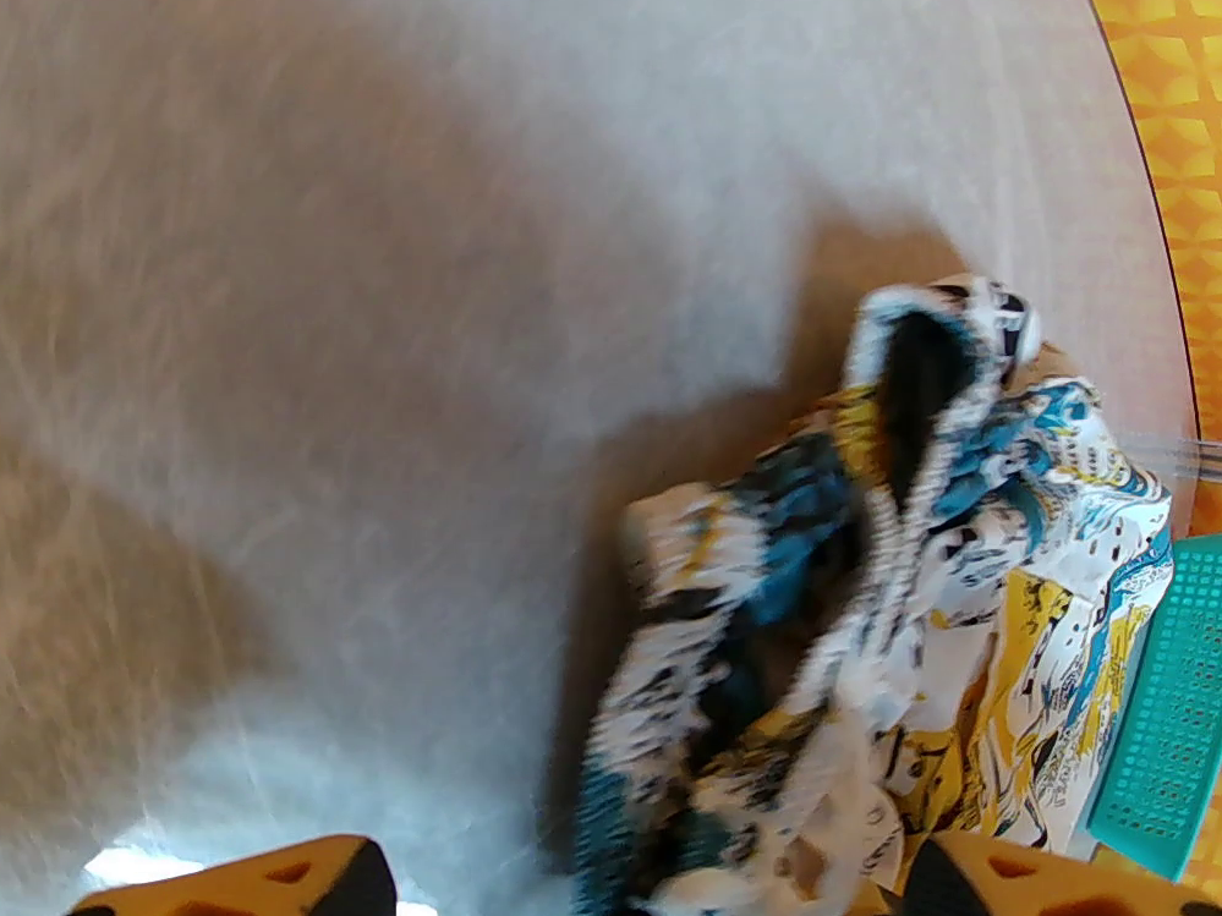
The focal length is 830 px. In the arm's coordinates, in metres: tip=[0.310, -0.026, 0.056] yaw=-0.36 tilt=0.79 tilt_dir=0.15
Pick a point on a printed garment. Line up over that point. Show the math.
Printed garment: pixel (849, 591)
Where the gripper would land: (384, 707)
Error right in the image ~ 0.079 m
Error up in the image ~ 0.013 m
Image right, in the arm's axes = (cos(yaw), sin(yaw)) = (cos(-0.36), sin(-0.36)) = (0.936, -0.352)
Image up, in the arm's axes = (-sin(yaw), cos(yaw)) = (0.352, 0.936)
Move = error right * image right + error up * image up = 0.079 * (0.936, -0.352) + 0.013 * (0.352, 0.936) = (0.079, -0.016) m
New position = tip + move = (0.310, -0.026) + (0.079, -0.016) = (0.389, -0.042) m
Distance to move = sqrt(0.079**2 + (-0.016)**2) = 0.081 m
Lined up before the move (within 0.02 m)? 0.081 >= 0.02, so no
